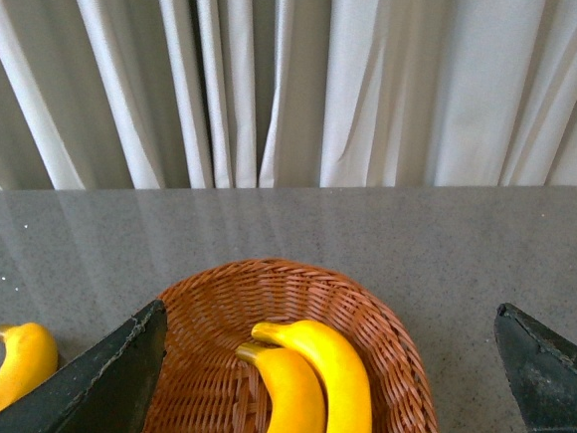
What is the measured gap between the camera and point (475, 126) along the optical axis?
0.568 metres

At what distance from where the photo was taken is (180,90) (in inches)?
22.19

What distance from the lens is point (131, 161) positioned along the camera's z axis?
63.8 cm

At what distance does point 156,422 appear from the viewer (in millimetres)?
304

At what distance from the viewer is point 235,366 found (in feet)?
1.125

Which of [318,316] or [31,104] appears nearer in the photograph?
[318,316]

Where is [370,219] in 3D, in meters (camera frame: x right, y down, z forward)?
(0.117, 0.004, 0.561)

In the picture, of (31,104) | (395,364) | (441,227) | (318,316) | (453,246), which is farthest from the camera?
(31,104)

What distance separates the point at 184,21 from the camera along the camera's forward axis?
51.7cm

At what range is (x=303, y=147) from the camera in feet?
2.056

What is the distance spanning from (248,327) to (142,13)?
0.449 meters

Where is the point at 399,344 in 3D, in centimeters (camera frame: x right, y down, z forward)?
(8.3, 9.6, 29.2)

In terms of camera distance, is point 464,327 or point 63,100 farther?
point 63,100

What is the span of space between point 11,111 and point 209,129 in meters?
0.305

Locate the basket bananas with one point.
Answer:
(343, 389)

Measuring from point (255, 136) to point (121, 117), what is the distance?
0.199m

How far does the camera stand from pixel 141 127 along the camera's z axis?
0.605 m

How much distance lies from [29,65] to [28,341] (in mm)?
398
